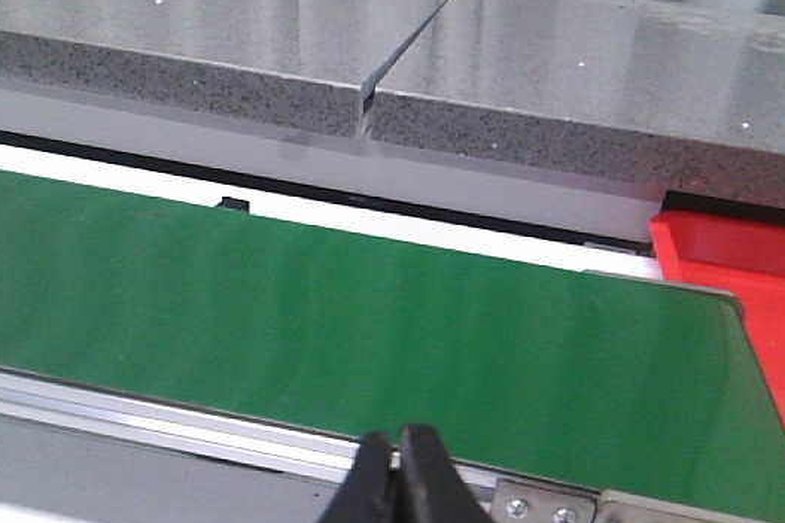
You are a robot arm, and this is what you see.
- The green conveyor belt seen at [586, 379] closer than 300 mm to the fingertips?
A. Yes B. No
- A
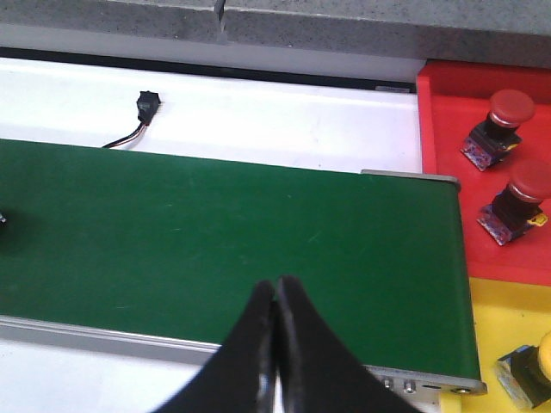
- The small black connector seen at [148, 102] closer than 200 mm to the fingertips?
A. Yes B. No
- B
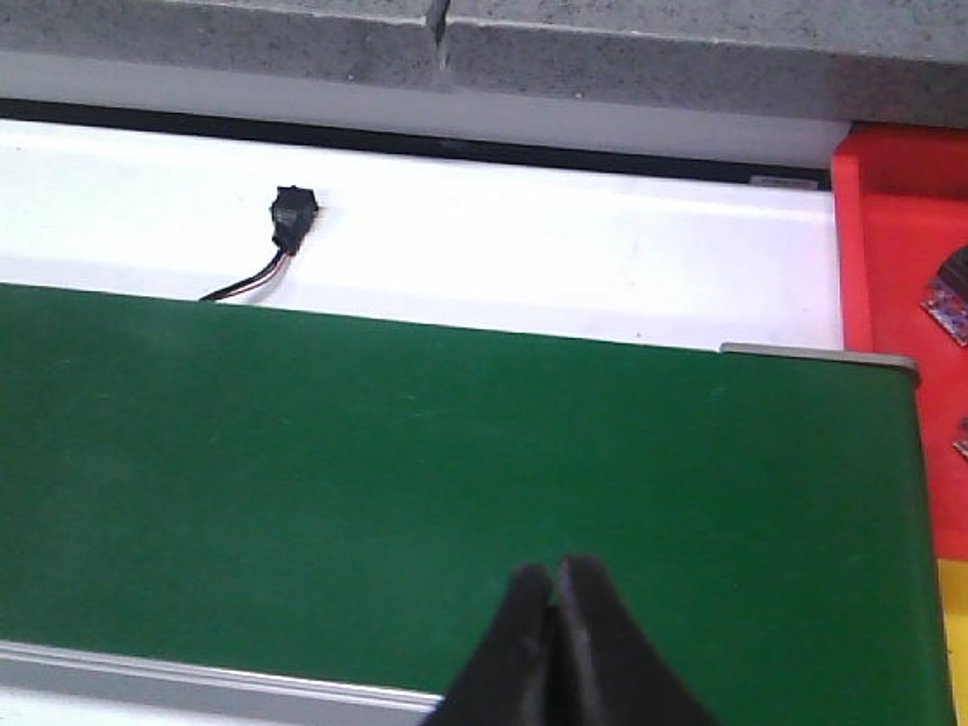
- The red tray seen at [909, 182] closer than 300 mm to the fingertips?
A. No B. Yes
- A
